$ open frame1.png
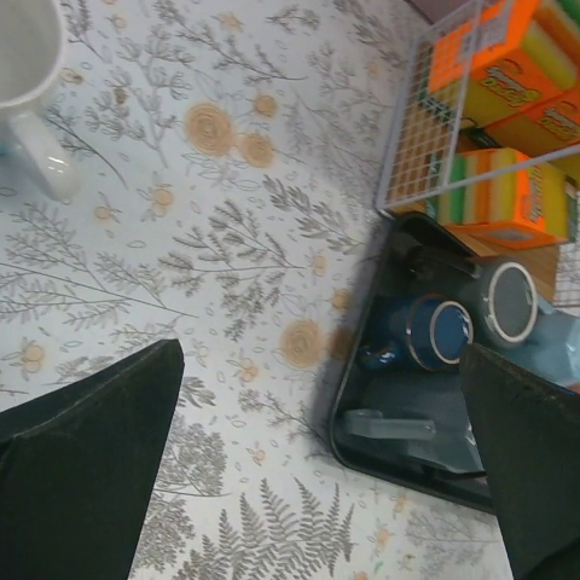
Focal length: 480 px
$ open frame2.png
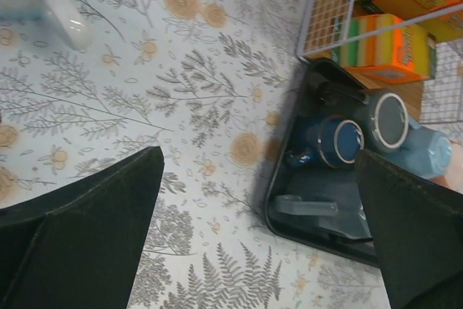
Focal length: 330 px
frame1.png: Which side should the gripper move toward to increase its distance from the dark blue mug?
Left
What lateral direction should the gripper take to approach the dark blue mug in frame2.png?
Right
